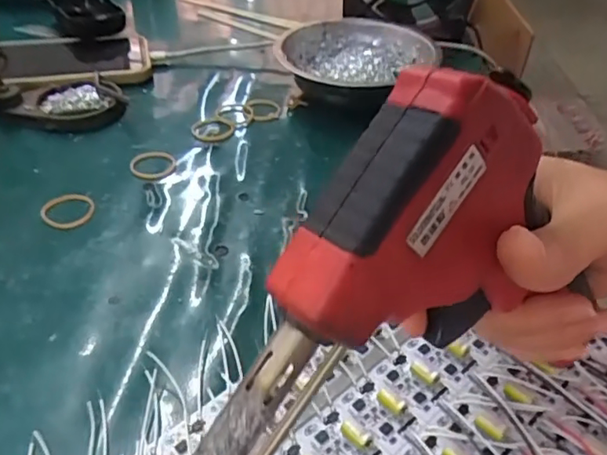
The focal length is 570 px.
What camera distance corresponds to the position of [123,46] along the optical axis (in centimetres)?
54.6

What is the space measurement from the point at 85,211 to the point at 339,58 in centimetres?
24.2

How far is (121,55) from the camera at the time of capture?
54.4 cm

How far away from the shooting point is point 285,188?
14.74 inches

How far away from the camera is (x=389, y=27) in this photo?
49.4 centimetres

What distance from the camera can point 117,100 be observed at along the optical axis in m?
0.447

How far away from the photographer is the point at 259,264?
316mm

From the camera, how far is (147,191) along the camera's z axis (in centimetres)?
37.1

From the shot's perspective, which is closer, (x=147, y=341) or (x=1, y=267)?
(x=147, y=341)

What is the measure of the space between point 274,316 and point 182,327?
4.6cm

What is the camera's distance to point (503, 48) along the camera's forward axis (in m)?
1.167

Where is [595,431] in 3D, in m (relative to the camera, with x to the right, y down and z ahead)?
(0.124, 0.086, 0.243)

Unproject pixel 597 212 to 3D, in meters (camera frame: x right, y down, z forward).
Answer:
(0.095, -0.005, 0.185)

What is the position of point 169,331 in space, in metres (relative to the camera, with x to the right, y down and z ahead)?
(-0.066, 0.051, 0.282)

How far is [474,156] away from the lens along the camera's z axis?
0.516ft

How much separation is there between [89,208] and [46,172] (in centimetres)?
6.1

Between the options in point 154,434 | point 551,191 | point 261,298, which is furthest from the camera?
point 261,298

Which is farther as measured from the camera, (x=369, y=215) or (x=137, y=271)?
(x=137, y=271)

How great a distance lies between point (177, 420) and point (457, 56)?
0.413 metres

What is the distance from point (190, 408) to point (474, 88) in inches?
6.97

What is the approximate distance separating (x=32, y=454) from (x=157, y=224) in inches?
5.80

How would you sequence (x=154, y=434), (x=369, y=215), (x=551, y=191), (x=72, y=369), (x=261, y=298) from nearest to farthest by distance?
(x=369, y=215) < (x=551, y=191) < (x=154, y=434) < (x=72, y=369) < (x=261, y=298)

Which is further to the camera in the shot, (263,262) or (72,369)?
(263,262)
